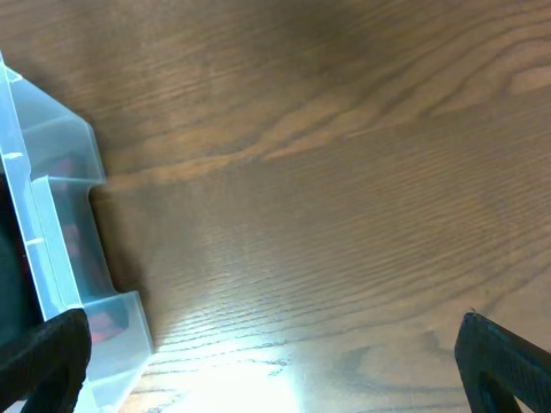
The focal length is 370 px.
Q1. Please tell me the depth of the spot at pixel column 178, row 67 as seen from the camera.
A1. approximately 342 mm

Q2. From where this photo was taken, how far away is the spot at pixel column 525, row 17?
A2. approximately 326 mm

Q3. Depth estimate for the spot at pixel column 265, row 40, please.
A3. approximately 338 mm

